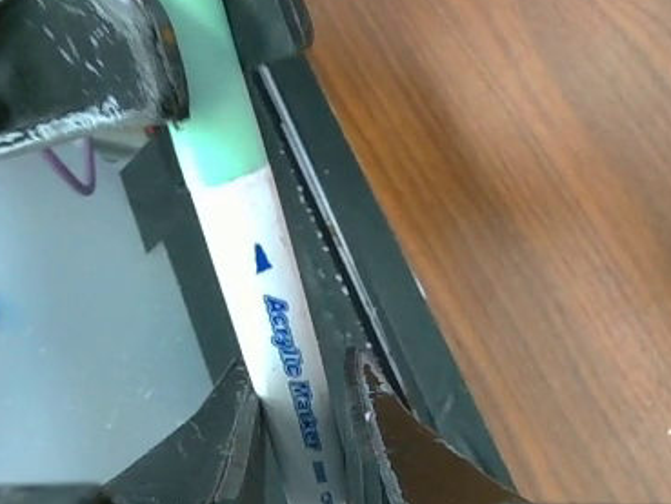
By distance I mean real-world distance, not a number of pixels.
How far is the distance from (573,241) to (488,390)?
2.99 inches

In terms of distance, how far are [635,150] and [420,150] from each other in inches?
3.95

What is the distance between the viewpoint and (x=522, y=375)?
1.024 feet

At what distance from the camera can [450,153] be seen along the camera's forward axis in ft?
1.12

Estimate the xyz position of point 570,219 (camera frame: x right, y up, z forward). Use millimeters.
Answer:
(99, 14, 304)

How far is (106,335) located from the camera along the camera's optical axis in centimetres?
48.8

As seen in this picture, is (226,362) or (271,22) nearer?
(271,22)

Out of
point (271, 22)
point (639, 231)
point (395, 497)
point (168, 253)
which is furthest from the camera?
point (168, 253)

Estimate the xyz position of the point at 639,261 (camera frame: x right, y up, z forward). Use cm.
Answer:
(12.0, -0.4, 28.6)

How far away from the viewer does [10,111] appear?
4.99 inches

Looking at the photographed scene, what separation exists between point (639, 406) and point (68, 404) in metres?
0.39

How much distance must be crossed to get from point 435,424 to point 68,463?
302 millimetres

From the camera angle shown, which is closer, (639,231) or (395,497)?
(395,497)

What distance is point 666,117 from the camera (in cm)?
28.3

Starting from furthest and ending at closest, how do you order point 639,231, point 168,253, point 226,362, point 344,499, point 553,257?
1. point 168,253
2. point 226,362
3. point 553,257
4. point 639,231
5. point 344,499

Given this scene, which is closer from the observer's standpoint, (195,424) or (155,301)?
(195,424)

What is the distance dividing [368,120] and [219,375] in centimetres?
17.0

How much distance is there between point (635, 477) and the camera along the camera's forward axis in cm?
28.1

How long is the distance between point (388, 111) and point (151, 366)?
22.4cm

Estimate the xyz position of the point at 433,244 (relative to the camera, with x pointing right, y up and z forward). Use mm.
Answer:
(47, 3, 344)

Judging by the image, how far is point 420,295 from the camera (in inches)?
13.64

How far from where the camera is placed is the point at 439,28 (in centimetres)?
35.1

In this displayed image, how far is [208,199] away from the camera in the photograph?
11.0 cm
